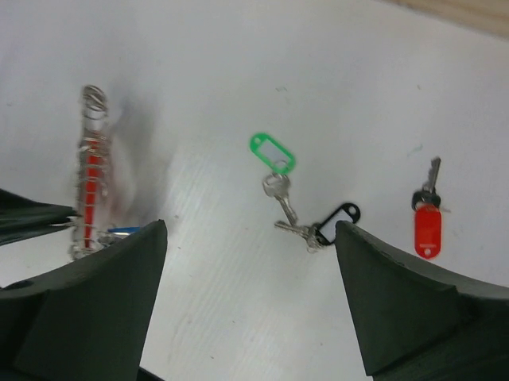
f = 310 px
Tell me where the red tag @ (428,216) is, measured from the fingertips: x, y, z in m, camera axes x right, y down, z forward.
(0.159, 0.006, 0.129)
